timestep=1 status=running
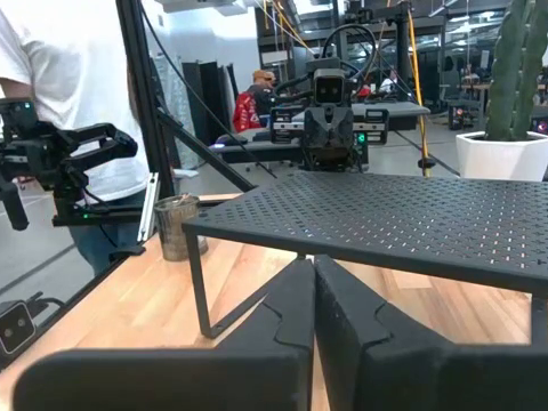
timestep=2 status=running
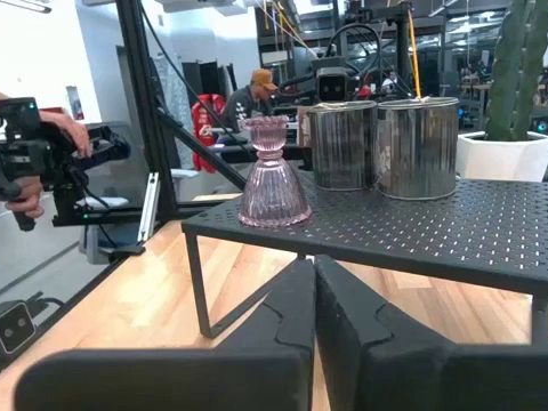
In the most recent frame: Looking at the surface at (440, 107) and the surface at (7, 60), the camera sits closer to the surface at (440, 107).
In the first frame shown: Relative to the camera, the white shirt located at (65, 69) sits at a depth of 0.872 metres.
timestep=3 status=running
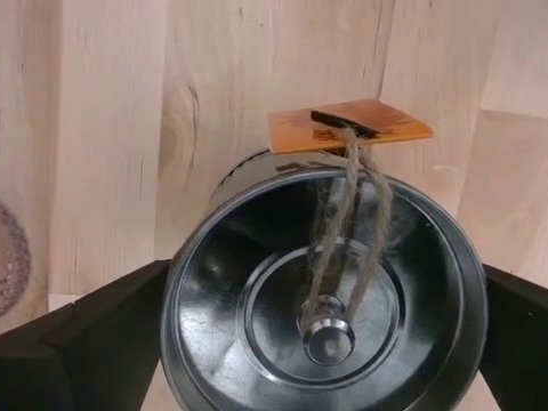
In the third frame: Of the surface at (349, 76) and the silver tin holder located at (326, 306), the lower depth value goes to the silver tin holder located at (326, 306).
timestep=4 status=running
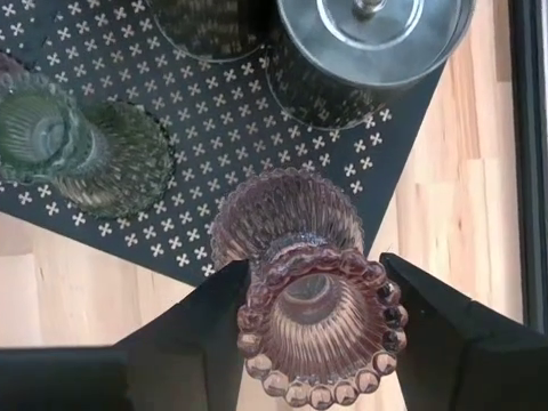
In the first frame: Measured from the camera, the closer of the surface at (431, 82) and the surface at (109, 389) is the surface at (109, 389).
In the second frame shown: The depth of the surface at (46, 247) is 3.012 metres.
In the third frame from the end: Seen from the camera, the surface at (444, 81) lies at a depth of 4.454 metres.
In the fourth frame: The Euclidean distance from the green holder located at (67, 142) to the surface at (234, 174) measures 0.104 metres.
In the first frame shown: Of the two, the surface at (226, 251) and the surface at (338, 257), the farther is the surface at (226, 251).
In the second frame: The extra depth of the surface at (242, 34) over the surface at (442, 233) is 4.167 metres.
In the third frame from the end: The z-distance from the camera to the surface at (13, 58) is 3.842 metres.
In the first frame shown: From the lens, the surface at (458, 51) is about 4.192 metres away.
